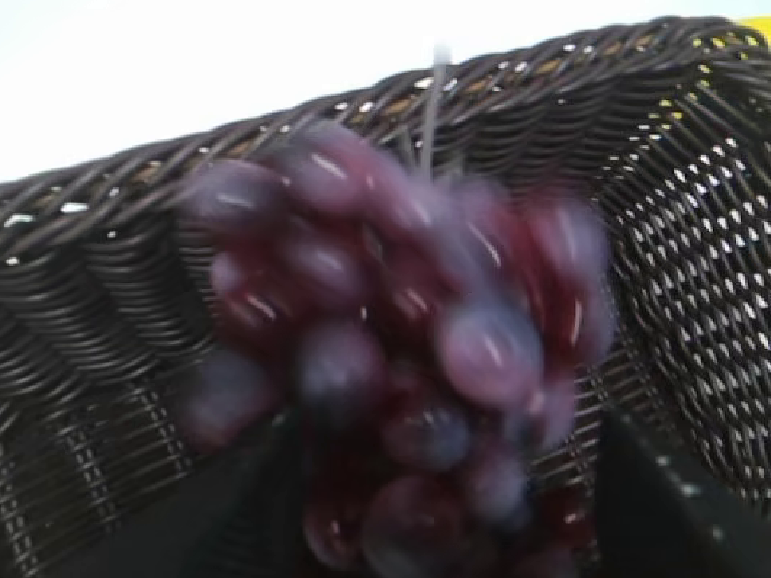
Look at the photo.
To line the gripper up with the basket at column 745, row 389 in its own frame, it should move 0.11 metres to the right and 0.06 metres down.
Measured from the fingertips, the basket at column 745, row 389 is 0.17 metres away.
